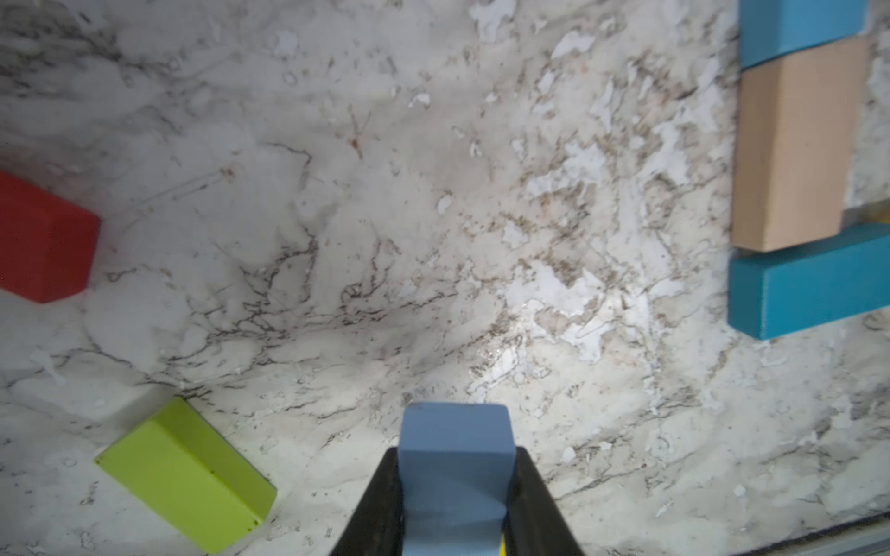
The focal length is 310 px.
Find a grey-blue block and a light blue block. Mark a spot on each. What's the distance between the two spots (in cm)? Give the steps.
Grey-blue block: at (455, 445), depth ≈ 7.4 cm
Light blue block: at (795, 288), depth ≈ 12.0 cm
Offset across the image ≈ 13.6 cm
Depth offset = 12.0 − 7.4 = 4.6 cm
Distance = √(offset across the image² + depth offset²) = √(13.6² + 4.6²) = 14.4 cm
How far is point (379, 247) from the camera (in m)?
0.121
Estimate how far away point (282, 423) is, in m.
0.139
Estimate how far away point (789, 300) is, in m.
0.121
